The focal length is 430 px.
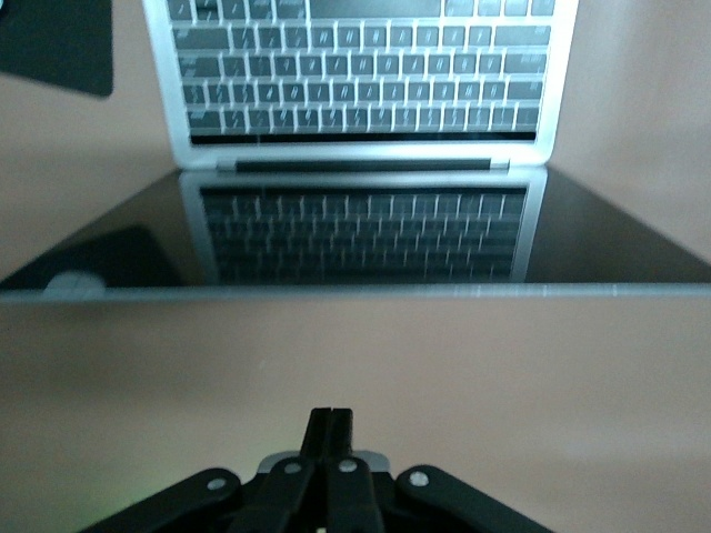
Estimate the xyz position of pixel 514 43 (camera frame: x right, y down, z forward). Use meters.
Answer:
(0.114, -0.166, 0.311)

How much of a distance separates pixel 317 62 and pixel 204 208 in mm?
136

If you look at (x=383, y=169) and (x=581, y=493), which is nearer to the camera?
(x=383, y=169)

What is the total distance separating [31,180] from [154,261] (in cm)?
23.6

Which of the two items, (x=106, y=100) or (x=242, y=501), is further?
(x=106, y=100)

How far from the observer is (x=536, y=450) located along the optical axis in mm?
491

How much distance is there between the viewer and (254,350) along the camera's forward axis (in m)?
0.430

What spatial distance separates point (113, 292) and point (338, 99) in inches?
8.67

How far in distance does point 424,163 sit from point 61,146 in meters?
0.293

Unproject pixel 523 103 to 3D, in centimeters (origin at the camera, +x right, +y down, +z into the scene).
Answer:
(12.7, -12.9, 33.0)

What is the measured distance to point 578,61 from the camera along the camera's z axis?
320 mm

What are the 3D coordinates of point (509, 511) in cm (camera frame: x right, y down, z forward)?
(3.4, 5.4, 9.6)

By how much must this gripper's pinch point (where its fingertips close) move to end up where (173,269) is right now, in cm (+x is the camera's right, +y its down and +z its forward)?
(-7.7, -6.3, 3.9)

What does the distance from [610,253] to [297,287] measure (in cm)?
15.1

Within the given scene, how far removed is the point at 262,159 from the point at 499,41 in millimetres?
198

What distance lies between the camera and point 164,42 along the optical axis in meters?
0.308

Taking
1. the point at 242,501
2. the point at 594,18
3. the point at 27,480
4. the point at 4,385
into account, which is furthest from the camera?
the point at 27,480

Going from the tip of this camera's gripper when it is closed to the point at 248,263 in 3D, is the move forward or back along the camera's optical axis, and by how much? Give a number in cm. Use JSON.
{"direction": "forward", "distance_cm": 4.5}

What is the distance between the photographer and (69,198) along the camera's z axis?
36.2cm

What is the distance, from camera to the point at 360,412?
0.465m

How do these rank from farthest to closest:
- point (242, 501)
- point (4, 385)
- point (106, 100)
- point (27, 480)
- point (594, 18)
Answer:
point (27, 480) → point (4, 385) → point (106, 100) → point (594, 18) → point (242, 501)

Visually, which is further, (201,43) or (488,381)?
(488,381)

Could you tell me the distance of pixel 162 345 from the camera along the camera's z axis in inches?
16.81

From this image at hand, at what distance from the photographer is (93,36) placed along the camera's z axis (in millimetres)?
311

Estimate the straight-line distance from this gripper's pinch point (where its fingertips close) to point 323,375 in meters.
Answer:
0.284

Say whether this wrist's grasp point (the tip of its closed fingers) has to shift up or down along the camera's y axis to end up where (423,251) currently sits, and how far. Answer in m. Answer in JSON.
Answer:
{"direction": "up", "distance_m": 0.072}

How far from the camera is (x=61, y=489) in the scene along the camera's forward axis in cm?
51.4
